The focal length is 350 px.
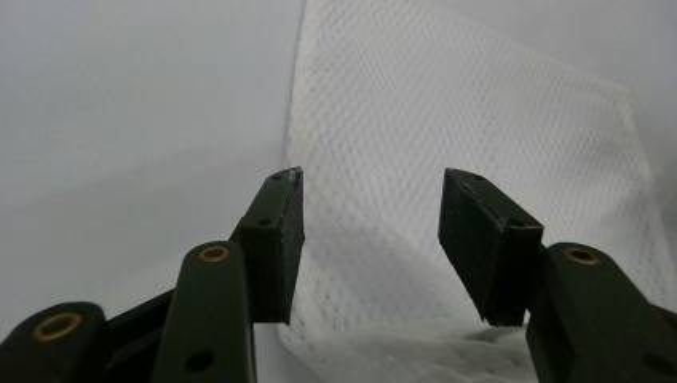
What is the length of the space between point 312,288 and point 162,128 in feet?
0.345

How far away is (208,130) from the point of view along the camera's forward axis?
173 mm

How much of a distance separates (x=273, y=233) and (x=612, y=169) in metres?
0.301

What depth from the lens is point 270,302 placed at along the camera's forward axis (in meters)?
0.080

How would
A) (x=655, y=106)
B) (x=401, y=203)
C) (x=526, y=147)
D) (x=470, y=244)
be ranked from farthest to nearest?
1. (x=655, y=106)
2. (x=526, y=147)
3. (x=401, y=203)
4. (x=470, y=244)

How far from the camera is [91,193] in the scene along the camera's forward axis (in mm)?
148

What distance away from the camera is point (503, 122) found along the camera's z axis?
0.246m

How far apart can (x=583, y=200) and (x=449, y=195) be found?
0.656 feet

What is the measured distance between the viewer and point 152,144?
162 mm

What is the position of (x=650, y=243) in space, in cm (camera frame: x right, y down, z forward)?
(23.1, 3.8, 25.4)

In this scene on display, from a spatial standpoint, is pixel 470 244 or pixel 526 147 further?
pixel 526 147

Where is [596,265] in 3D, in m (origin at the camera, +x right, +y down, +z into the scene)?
(0.051, 0.015, 0.067)

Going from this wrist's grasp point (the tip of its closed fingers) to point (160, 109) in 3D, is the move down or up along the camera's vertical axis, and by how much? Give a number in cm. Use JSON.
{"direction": "up", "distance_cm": 4.2}

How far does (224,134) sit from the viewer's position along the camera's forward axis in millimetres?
175

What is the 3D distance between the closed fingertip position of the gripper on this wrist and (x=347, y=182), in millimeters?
76

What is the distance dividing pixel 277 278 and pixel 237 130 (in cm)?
11.9

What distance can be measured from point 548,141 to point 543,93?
0.045 meters

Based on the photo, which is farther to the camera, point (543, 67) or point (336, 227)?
point (543, 67)

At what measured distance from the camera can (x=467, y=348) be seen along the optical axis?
0.168m

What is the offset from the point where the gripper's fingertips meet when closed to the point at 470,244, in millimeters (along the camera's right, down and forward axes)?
(24, 12, -22)

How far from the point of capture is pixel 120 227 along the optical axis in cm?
14.7

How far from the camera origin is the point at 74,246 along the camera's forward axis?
0.140m

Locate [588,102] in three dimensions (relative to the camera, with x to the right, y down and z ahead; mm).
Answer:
(209, -75, 288)

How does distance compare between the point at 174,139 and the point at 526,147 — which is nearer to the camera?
the point at 174,139

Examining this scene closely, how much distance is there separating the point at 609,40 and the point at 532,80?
5.38 inches

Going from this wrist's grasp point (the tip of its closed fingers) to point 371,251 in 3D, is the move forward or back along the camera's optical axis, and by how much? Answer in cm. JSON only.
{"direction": "forward", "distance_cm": 6.8}

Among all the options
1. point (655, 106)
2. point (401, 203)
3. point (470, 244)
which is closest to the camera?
point (470, 244)
